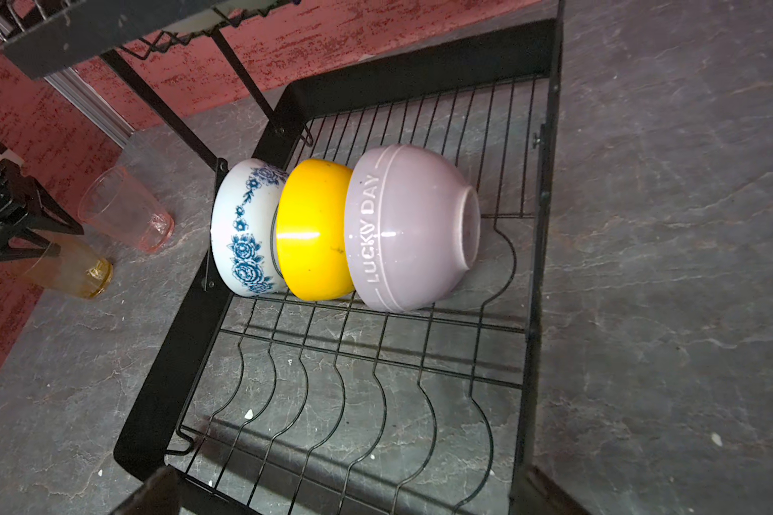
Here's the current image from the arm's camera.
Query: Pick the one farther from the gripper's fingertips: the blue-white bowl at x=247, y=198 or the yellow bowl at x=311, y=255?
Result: the blue-white bowl
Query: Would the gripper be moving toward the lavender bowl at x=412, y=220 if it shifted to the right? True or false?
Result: true
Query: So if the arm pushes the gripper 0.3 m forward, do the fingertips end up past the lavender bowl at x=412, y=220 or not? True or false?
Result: true
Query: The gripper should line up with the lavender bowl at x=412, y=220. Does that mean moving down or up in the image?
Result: up
